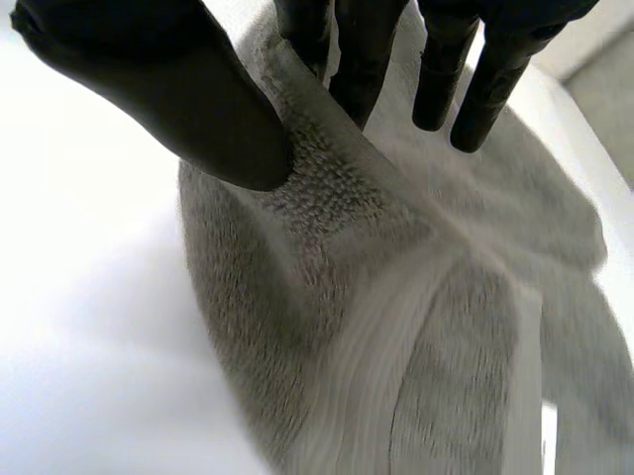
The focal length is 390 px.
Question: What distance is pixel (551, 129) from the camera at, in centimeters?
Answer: Roughly 60.8 centimeters.

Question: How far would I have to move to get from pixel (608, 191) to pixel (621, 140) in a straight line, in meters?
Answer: About 0.182 meters apart.

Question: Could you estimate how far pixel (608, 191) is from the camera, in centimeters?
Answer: Depth: 58.0 centimeters.

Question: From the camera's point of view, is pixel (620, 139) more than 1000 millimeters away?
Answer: Nope.

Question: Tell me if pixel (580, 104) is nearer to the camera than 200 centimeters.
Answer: Yep.

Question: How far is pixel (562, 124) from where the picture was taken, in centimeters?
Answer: Roughly 65.4 centimeters from the viewpoint.

